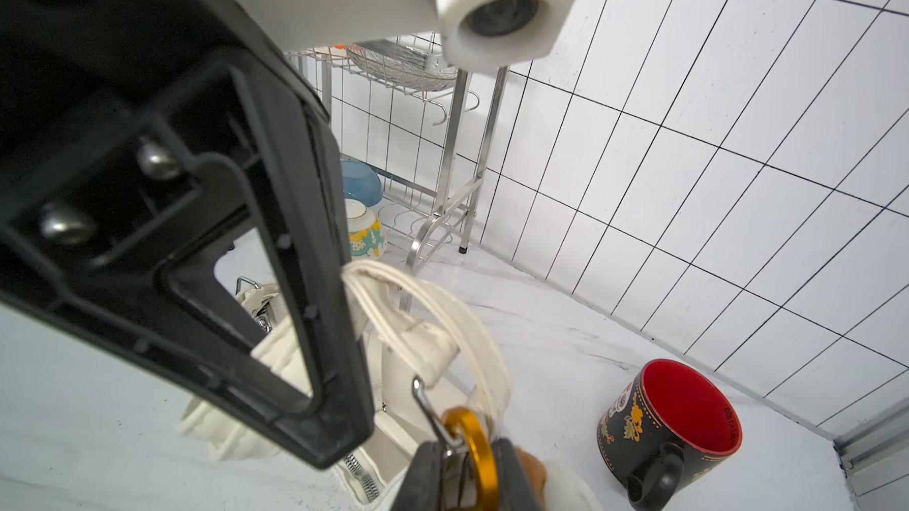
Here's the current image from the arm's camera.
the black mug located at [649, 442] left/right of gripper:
right
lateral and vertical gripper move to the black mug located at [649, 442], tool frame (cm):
19 right, then 22 down
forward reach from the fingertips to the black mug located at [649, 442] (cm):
18
